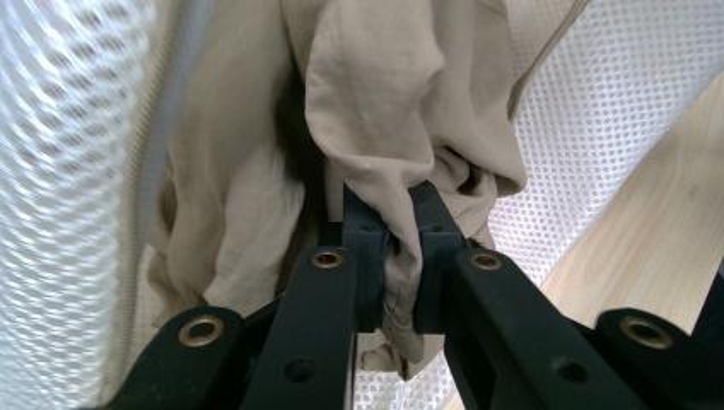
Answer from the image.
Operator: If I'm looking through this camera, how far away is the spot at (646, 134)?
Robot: 0.186 m
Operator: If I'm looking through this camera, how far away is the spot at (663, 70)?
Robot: 0.177 m
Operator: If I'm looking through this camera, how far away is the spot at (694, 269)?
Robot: 0.218 m
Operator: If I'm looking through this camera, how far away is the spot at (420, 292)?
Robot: 0.082 m
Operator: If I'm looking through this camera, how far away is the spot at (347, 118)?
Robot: 0.084 m
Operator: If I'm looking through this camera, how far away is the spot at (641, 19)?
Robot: 0.173 m
